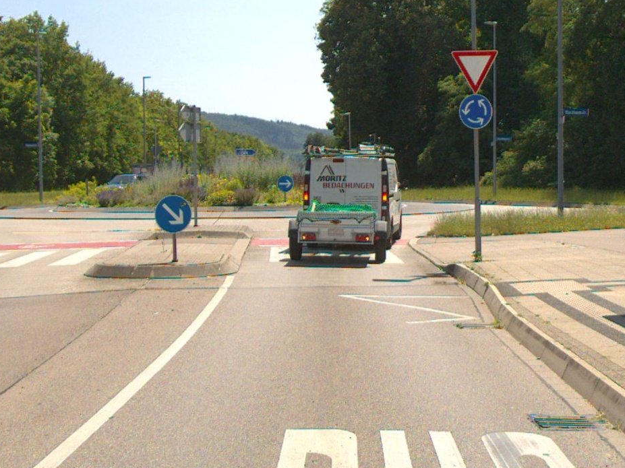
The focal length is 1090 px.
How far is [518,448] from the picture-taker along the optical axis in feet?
21.5

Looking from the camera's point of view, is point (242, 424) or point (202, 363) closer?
point (242, 424)

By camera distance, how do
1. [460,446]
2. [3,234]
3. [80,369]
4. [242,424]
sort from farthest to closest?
[3,234], [80,369], [242,424], [460,446]

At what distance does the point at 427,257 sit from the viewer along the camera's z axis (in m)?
21.2

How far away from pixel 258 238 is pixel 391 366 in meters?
17.5

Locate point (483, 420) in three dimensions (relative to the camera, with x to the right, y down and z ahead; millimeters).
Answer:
(1130, 1175, 7190)

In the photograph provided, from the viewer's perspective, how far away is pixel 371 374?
890 cm

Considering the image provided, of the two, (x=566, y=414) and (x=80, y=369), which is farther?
(x=80, y=369)

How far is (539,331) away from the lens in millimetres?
10505

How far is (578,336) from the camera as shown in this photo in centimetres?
996

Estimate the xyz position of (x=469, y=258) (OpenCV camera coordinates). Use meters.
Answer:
(2.95, 0.45, 20.33)

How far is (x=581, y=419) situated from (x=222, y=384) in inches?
109

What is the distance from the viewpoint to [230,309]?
1336 cm

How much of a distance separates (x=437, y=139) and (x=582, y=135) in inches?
626

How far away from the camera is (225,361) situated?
960cm

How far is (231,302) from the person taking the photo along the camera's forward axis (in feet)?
46.7

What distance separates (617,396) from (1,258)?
17.3 metres

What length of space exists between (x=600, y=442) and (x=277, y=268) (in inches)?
486

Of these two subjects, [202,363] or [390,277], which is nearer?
[202,363]

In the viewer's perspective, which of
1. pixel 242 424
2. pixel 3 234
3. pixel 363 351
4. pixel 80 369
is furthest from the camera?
pixel 3 234

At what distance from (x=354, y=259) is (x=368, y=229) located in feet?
5.38

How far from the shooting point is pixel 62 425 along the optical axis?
274 inches

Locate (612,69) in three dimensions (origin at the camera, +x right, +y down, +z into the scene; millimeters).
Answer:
(16750, -8762, 59690)
